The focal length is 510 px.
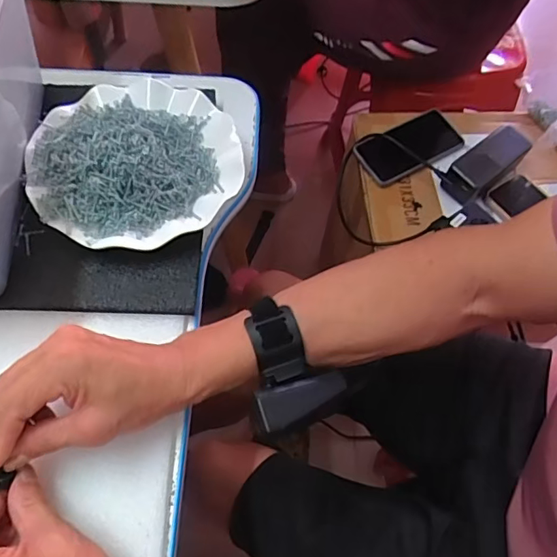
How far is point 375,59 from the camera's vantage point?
0.840m

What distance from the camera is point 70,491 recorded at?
349mm

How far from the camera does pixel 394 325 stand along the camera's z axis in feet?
1.231

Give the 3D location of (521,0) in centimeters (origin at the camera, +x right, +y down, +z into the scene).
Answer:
(35.9, -41.1, 75.3)

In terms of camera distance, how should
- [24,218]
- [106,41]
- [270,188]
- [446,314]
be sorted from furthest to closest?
[106,41]
[270,188]
[24,218]
[446,314]

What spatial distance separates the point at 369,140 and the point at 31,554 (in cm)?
64.4

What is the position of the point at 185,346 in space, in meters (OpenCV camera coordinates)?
(-0.066, 0.049, 0.364)

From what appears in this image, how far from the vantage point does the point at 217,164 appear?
45.8 centimetres

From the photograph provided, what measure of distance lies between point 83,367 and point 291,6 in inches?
26.00

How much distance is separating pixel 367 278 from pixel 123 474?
0.223m

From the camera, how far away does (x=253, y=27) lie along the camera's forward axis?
81.8cm

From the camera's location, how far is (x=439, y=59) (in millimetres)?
817

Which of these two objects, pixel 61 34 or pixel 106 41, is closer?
pixel 61 34

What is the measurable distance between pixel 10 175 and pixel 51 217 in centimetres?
5.2

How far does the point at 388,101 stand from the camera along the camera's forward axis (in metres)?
0.927

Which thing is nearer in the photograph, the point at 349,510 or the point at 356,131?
the point at 349,510

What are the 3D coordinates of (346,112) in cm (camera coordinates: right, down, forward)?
(18.0, -43.6, 134.0)

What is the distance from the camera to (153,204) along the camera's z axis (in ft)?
1.405

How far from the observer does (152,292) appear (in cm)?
41.8

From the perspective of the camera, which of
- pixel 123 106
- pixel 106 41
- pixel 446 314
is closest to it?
pixel 446 314

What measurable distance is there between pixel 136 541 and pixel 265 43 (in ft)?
2.543

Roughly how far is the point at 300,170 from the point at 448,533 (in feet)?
3.851

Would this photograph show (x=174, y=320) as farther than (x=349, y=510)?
No
